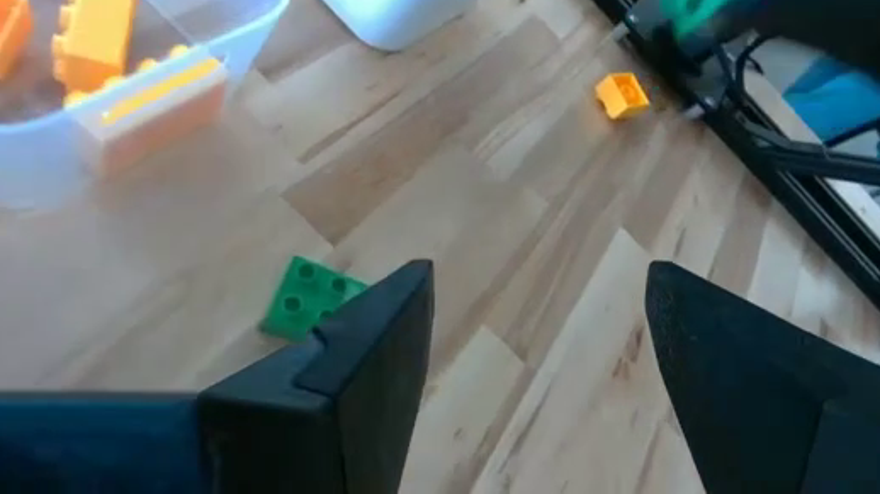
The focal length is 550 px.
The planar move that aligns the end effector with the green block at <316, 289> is 9.5 centimetres to the left and 7.3 centimetres down.
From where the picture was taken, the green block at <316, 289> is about 25.4 centimetres away.
